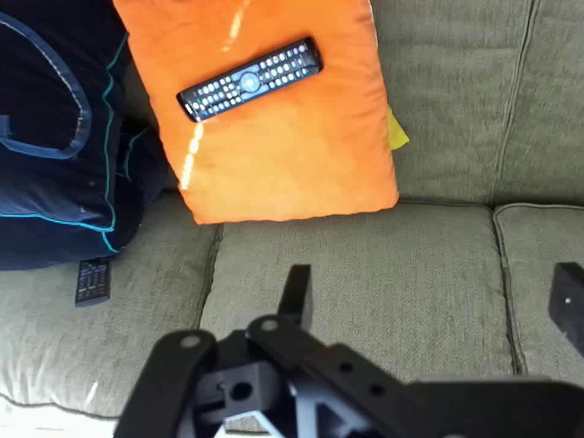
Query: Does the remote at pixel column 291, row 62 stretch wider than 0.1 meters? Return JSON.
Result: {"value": false}
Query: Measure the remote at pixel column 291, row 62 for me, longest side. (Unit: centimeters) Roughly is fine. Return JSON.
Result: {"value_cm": 21}
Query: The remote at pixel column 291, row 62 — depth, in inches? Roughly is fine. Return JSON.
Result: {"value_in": 24}
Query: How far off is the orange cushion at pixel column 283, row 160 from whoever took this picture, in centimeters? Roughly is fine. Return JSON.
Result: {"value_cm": 70}
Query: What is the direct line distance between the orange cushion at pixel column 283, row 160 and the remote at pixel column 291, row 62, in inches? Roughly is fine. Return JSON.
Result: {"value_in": 6}
